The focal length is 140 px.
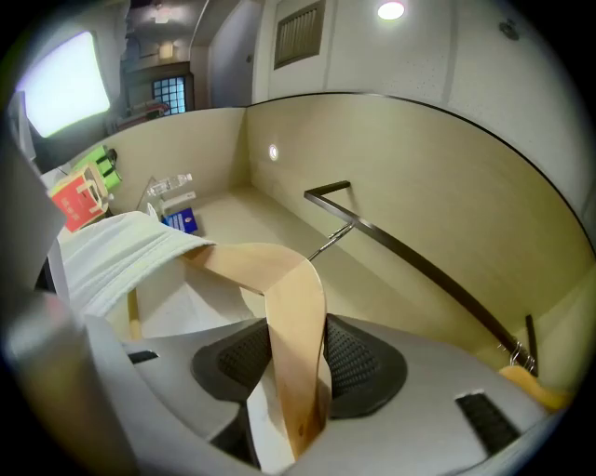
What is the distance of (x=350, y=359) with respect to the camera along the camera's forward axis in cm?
6.3

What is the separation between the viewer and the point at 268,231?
66.1 cm

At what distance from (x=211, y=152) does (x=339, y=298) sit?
1112mm

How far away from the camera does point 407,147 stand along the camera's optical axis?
0.927 feet

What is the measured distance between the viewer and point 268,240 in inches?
24.44

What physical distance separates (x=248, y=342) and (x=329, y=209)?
0.32 metres

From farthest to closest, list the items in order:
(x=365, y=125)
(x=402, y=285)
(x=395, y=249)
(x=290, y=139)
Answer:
(x=290, y=139) > (x=402, y=285) > (x=365, y=125) > (x=395, y=249)

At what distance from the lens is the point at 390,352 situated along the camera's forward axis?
0.05 m

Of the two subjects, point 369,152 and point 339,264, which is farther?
point 339,264

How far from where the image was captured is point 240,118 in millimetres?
746

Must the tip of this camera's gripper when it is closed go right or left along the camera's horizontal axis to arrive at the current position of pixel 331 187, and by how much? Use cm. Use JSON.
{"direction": "right", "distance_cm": 10.5}

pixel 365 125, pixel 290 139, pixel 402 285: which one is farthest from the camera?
pixel 290 139

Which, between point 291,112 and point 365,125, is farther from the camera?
point 291,112

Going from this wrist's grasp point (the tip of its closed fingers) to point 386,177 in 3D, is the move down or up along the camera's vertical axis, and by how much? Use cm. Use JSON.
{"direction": "up", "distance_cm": 24.3}

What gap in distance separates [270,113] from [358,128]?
52.2cm

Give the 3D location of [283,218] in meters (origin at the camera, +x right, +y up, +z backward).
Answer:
(-0.089, 0.119, -0.757)

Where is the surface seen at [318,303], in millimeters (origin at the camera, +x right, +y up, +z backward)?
(13, -46, -96)

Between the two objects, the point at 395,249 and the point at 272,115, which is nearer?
the point at 395,249

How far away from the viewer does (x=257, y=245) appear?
11.4 centimetres

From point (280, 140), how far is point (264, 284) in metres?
0.76

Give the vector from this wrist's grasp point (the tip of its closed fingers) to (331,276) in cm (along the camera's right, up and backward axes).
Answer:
(12.6, -8.4, -39.9)

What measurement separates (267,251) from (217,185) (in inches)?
41.80

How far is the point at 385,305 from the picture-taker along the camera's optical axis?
1.398 feet

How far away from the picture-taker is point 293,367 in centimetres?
7.6

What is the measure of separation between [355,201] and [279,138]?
1.675ft

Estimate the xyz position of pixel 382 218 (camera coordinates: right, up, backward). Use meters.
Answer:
(0.276, 0.073, -0.430)

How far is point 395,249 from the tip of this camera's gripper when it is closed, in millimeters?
235
